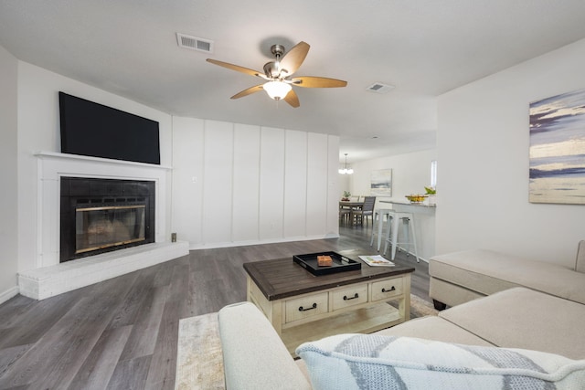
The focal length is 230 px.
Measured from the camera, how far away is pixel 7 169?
7.52 feet

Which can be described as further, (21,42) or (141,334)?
(21,42)

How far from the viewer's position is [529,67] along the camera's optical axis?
2.31 m

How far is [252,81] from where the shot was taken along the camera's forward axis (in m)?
2.85

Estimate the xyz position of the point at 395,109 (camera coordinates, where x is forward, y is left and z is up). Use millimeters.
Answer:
(3727, -1644, 1374)

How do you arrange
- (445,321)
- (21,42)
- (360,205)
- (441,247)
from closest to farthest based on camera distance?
(445,321), (21,42), (441,247), (360,205)

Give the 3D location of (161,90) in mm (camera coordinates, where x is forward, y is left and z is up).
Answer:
(3141, 1767, 1404)

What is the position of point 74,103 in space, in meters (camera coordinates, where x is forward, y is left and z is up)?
(2.78, 2.60, 1.09)

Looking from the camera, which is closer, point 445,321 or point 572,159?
point 445,321

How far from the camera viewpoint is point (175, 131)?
13.7 ft

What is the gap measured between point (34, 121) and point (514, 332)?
4330 millimetres

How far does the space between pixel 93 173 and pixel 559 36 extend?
502 centimetres

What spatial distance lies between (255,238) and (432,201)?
10.7ft

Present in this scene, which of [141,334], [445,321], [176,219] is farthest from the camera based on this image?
[176,219]

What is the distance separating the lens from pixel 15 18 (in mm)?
1852

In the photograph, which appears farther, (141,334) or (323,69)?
(323,69)

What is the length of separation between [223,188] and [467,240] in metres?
3.93

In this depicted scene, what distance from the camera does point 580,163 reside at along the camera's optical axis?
1.98m

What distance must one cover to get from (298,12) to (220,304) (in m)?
2.58

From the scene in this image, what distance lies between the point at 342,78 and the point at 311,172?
8.96ft

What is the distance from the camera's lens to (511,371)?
0.38 metres

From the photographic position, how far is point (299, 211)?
5.20 metres

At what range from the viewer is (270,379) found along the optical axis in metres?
0.60
